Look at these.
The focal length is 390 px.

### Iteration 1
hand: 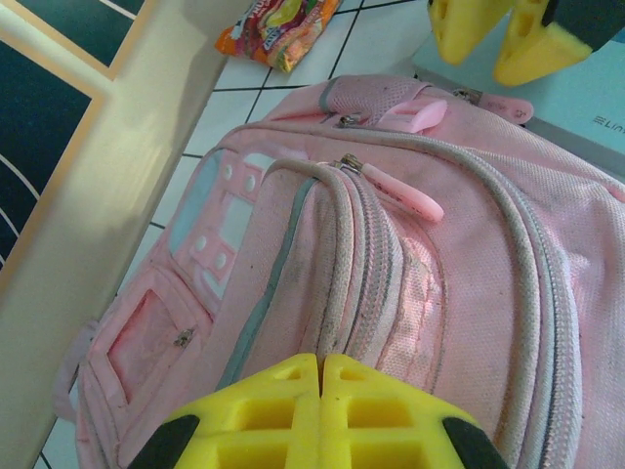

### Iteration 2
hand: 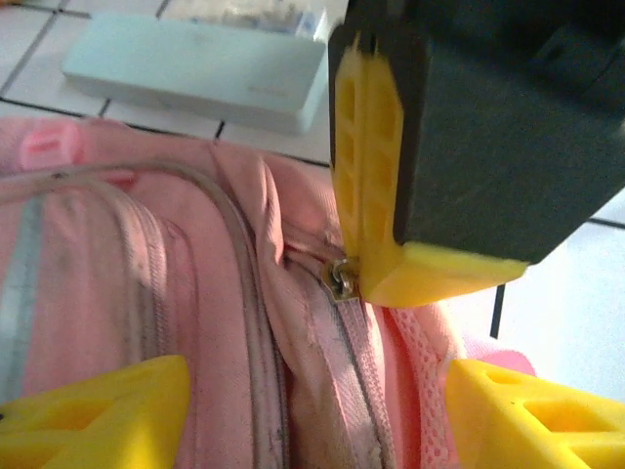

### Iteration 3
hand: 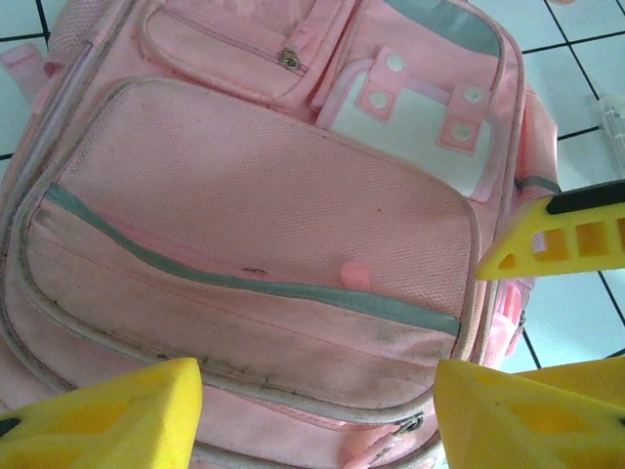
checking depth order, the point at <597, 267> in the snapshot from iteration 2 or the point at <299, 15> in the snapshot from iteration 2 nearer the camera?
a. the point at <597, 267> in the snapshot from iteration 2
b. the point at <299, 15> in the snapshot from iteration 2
a.
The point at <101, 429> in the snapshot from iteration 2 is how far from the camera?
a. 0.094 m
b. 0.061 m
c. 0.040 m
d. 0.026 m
b.
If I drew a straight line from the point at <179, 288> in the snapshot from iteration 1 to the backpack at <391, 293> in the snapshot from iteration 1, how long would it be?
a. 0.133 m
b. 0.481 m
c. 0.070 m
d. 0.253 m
d.
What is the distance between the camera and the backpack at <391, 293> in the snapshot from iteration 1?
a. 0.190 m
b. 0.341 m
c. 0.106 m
c.
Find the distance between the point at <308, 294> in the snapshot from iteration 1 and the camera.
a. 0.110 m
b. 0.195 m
a.
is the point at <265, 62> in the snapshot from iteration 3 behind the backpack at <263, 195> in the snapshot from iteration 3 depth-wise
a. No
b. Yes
b.
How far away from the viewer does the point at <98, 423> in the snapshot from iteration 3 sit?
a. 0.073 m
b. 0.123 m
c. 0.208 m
a.
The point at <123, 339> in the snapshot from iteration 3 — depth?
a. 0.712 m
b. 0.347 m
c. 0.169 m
c.
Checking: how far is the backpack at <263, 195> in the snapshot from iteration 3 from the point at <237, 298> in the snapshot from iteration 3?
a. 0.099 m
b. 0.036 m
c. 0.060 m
c.
